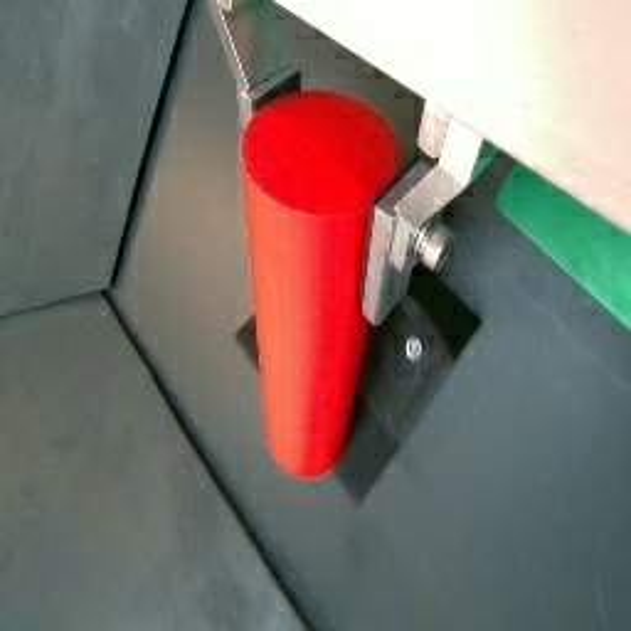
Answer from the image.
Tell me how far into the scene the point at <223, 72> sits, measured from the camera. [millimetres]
Maybe 299 millimetres.

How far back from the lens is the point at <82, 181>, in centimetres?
About 35.4 centimetres.

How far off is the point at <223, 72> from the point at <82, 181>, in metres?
I get 0.161 metres.

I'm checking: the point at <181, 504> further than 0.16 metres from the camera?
yes

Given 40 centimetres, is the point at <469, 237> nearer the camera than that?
yes

